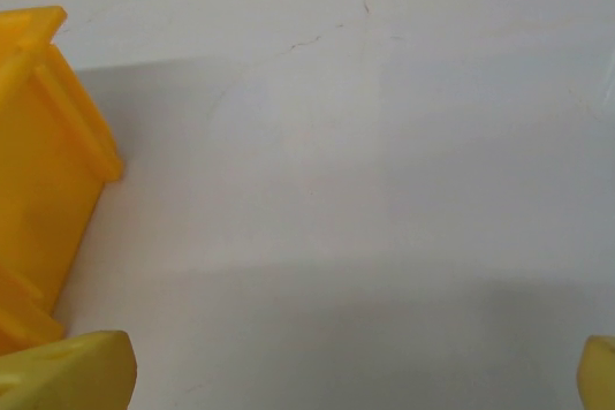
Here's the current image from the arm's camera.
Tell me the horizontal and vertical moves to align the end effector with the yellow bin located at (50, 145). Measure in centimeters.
left by 12.7 and up by 0.7
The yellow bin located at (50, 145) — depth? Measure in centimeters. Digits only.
18.5
